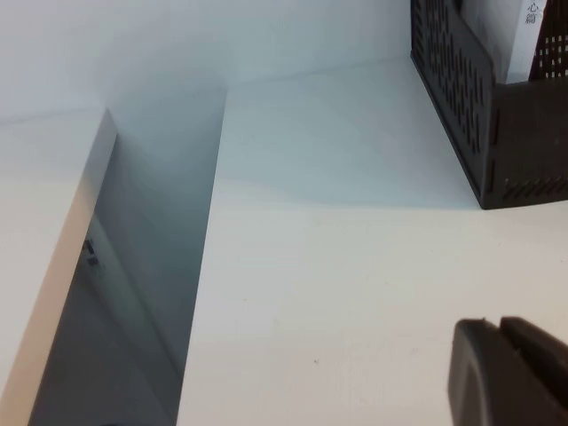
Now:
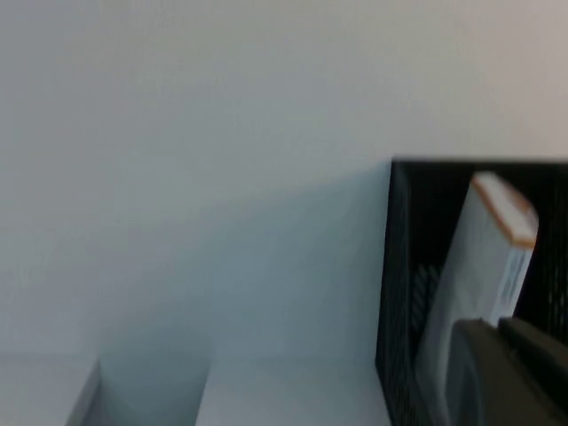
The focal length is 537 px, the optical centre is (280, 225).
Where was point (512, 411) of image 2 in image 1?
on the gripper
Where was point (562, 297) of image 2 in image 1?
out of view
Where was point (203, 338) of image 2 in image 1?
[211, 64]
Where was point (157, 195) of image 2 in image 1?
out of view
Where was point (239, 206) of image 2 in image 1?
out of view
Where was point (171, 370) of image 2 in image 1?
[186, 110]
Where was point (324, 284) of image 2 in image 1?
out of view
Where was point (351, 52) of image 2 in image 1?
out of view
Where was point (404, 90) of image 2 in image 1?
out of view
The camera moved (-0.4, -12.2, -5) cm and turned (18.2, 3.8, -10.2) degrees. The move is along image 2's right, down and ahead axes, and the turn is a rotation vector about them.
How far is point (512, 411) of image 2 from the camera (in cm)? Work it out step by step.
Match in image 1: it moves with the camera, so can't triangulate
Depth ≈ 7.6 cm
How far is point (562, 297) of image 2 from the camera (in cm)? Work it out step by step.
Match in image 1: out of view, so can't triangulate
Depth ≈ 53.4 cm
